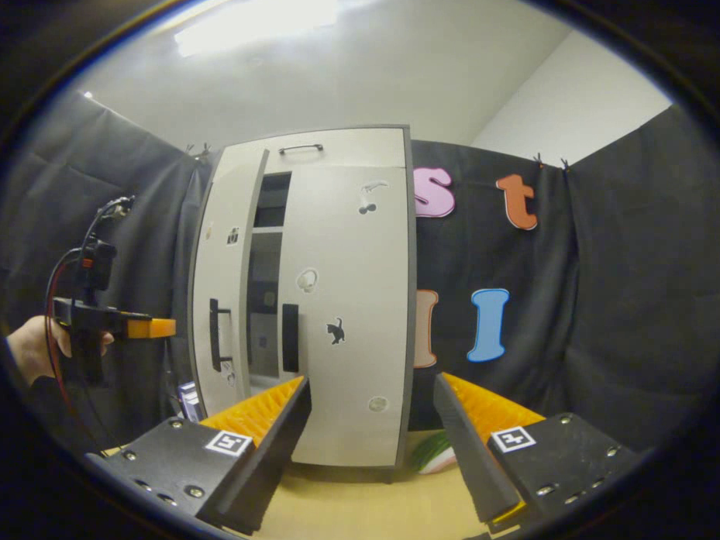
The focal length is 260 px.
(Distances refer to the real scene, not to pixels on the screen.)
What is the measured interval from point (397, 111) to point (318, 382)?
2.26 meters

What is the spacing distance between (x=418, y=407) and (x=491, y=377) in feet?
1.04

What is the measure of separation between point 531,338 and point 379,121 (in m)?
2.19

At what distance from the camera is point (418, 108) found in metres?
1.68

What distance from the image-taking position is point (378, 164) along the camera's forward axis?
529 millimetres

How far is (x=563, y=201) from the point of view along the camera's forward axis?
2.633ft

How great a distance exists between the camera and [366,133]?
56.0cm

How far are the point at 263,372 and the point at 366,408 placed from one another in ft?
1.61

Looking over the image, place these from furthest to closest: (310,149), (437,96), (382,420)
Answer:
(437,96), (310,149), (382,420)

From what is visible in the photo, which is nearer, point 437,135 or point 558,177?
point 558,177

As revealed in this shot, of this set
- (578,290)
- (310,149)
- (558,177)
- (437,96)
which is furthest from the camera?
(437,96)

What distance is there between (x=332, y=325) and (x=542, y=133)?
1.72 m

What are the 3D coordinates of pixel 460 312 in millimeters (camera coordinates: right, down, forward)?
(357, 171, 816)

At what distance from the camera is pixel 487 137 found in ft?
5.73

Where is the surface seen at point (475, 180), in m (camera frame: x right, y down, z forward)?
(0.458, -0.409, 0.859)

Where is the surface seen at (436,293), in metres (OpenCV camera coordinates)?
(0.266, 0.091, 0.826)

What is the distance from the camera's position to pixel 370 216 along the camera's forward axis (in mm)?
492

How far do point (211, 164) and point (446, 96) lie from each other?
183.2 cm

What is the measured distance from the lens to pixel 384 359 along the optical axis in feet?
1.47

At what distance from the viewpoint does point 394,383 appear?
1.431 feet

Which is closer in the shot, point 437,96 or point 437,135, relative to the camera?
point 437,96

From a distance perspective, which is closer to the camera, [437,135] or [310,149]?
[310,149]

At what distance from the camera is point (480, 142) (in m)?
1.88
